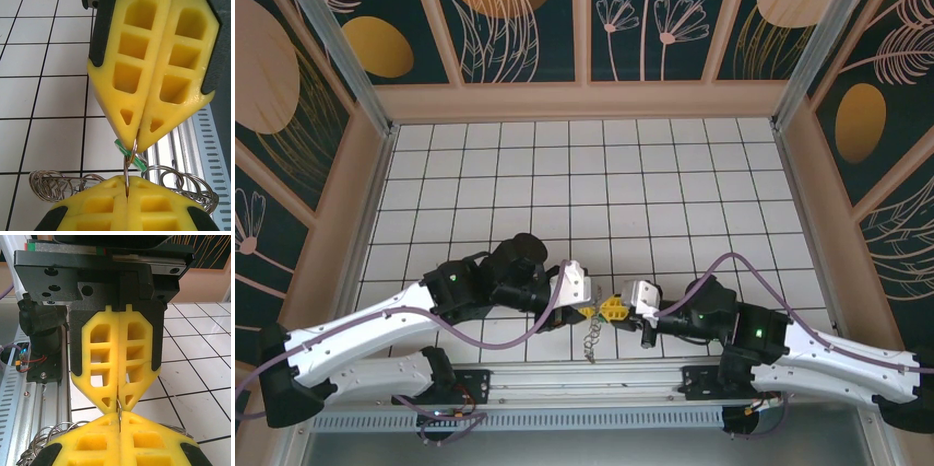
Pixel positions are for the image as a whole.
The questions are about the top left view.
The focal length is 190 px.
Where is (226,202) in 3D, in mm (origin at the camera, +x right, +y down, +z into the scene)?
(169, 132, 279)

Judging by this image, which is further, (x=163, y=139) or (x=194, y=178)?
(x=163, y=139)

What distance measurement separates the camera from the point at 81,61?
423 millimetres

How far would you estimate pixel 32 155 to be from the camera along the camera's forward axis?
323 millimetres

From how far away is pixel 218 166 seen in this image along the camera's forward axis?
0.304m

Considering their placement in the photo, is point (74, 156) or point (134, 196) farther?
point (74, 156)

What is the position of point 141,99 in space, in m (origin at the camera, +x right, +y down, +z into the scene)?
(0.010, -0.006, 0.073)

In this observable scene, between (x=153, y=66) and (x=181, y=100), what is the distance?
0.019 meters

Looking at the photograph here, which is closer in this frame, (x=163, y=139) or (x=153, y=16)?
(x=153, y=16)

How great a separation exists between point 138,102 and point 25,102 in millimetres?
353

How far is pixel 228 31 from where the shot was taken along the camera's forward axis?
0.227ft

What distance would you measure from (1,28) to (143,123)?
0.546 metres

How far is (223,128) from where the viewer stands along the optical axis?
33.7 centimetres

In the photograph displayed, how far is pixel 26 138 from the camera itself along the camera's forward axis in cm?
33.9

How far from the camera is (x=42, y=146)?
0.331 metres

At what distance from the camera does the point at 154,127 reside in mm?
78

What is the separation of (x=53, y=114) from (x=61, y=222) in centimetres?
32.2
